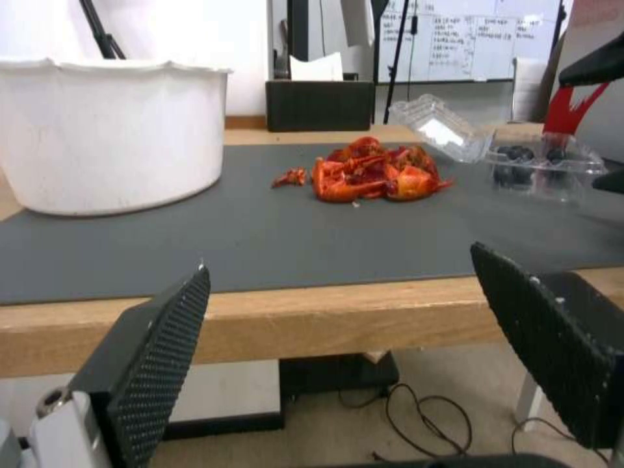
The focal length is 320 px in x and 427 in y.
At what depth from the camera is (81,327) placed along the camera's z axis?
155 millimetres

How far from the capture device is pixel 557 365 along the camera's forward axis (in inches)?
3.09

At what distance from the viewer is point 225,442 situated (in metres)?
1.002

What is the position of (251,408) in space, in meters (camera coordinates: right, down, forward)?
(-0.194, 0.417, 1.030)

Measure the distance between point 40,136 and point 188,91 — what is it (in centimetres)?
11.0

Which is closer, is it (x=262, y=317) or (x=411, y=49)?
(x=262, y=317)

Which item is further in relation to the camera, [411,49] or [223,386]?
[411,49]

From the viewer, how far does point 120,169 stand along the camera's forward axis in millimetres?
254

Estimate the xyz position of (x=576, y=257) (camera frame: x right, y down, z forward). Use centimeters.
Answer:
(17.6, 0.9, 20.6)

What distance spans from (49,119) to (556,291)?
303 mm

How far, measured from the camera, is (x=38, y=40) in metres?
0.670

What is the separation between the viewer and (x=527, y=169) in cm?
30.5

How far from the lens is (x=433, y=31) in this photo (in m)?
2.390

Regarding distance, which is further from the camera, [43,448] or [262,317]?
[262,317]

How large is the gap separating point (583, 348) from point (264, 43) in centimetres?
72.9

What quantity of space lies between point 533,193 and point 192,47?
0.676m

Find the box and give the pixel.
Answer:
(533,162)

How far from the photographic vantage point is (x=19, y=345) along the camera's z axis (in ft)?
0.505
